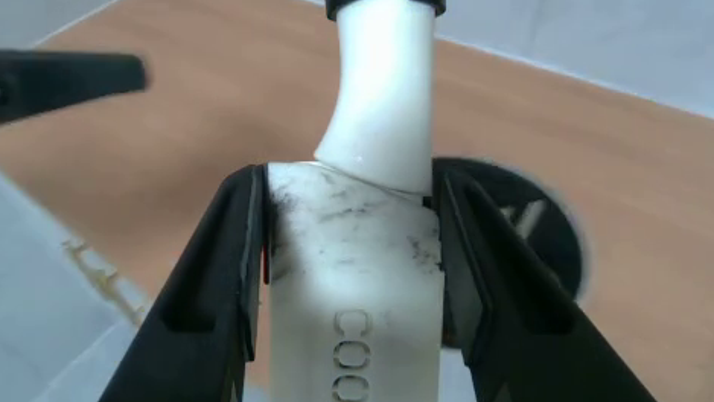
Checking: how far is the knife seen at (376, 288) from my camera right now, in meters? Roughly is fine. 0.13 m.
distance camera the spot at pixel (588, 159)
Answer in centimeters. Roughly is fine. 64 cm.
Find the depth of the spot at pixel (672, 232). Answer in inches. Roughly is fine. 22 in.
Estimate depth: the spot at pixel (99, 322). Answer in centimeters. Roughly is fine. 128 cm.
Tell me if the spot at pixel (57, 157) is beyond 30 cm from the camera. Yes.
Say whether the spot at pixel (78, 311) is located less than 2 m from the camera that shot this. Yes.
